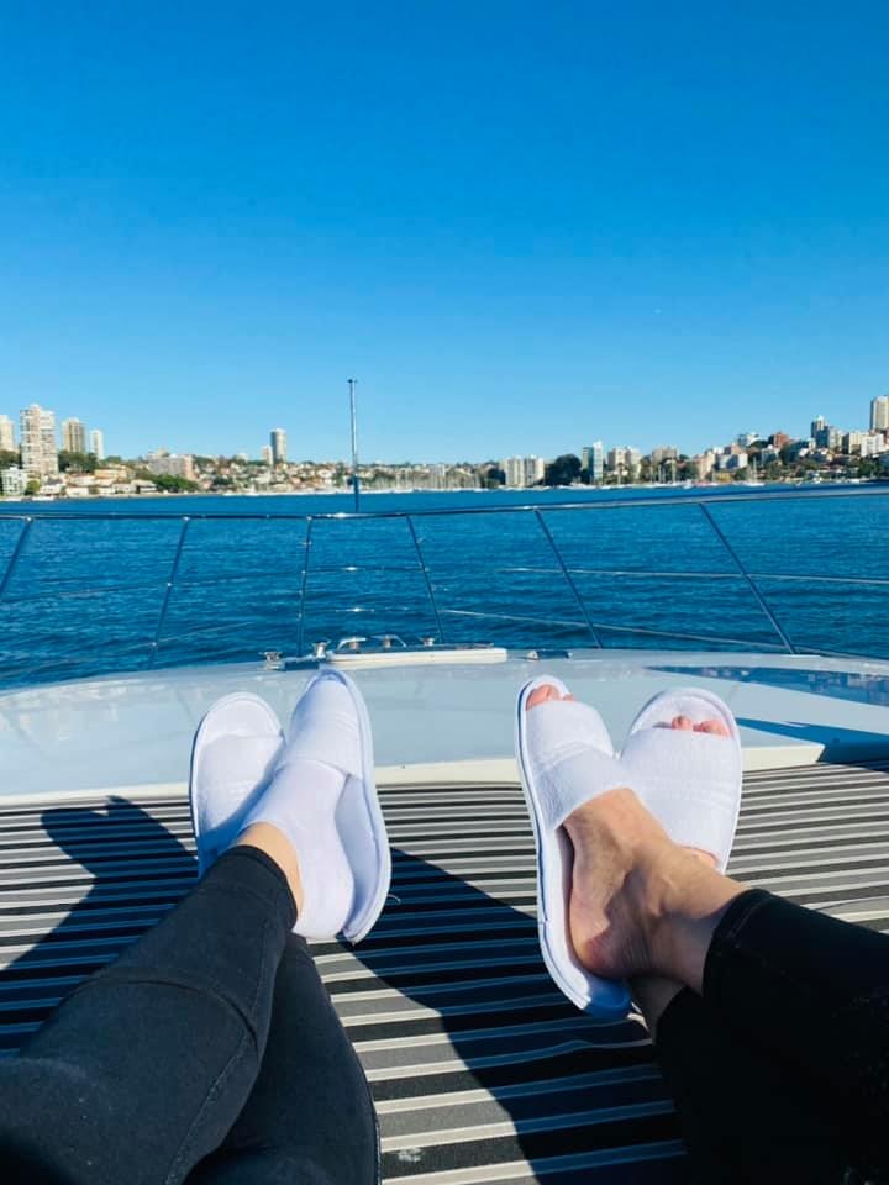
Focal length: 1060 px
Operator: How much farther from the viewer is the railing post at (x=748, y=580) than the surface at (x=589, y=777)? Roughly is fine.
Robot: 2.5 meters
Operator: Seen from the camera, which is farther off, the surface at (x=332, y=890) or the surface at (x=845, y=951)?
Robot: The surface at (x=332, y=890)
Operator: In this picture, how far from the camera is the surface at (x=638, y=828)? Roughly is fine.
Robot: 1.4 meters
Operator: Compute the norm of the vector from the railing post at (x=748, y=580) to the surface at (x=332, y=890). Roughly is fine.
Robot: 2.8 meters
